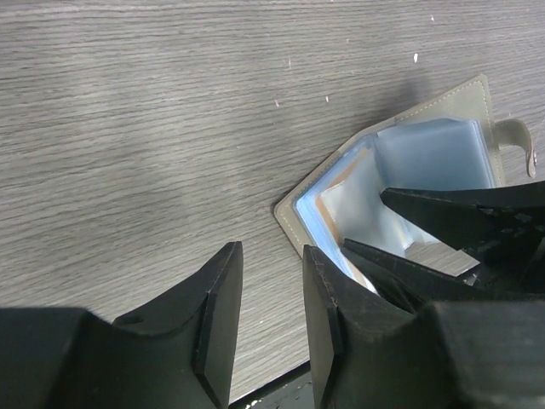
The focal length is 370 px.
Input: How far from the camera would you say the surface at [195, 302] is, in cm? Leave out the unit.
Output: 8.5
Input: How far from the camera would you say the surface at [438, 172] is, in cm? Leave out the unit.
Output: 22.9
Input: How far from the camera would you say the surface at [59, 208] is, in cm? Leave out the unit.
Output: 15.9
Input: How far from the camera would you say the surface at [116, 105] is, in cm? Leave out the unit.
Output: 16.2
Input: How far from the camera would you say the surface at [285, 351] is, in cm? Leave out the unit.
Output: 24.3
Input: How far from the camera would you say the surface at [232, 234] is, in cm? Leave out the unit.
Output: 20.4
